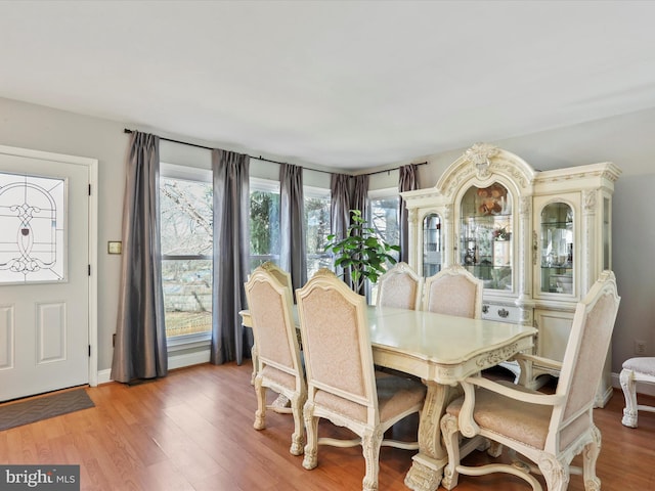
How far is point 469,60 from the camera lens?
238 cm

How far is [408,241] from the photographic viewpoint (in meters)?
4.70

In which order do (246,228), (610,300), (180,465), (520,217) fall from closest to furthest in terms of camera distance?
(610,300) → (180,465) → (520,217) → (246,228)

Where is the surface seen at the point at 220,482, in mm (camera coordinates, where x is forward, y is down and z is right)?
(1985, 1257, -568)

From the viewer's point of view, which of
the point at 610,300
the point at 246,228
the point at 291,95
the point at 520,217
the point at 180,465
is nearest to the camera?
the point at 610,300

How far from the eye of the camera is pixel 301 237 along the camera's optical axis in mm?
4848

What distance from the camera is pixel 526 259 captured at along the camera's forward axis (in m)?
3.44

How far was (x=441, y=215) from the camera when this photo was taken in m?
4.07

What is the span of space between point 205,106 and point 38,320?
90.0 inches

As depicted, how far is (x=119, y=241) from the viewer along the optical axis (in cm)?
355

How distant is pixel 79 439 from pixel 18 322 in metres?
1.28

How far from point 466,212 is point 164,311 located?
326 centimetres

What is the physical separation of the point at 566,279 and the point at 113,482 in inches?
142

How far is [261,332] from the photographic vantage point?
251cm

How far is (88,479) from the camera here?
2002mm

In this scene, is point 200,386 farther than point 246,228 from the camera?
No

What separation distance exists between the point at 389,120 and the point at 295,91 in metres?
1.04

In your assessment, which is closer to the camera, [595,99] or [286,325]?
[286,325]

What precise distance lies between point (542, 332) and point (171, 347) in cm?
360

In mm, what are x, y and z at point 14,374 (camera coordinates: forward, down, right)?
(3039, 1052, -2540)

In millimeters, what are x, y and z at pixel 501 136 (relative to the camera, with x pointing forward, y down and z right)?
(3971, -1157, 1852)

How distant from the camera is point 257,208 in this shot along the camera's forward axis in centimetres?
462
